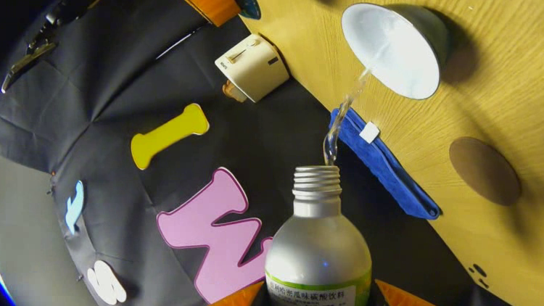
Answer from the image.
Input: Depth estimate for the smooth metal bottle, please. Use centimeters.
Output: 9.1
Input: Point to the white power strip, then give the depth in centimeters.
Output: white power strip not visible
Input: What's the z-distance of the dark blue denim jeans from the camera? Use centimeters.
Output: no dark blue denim jeans in view
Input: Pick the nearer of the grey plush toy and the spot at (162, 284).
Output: grey plush toy not found
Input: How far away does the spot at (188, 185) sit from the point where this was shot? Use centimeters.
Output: 68.2
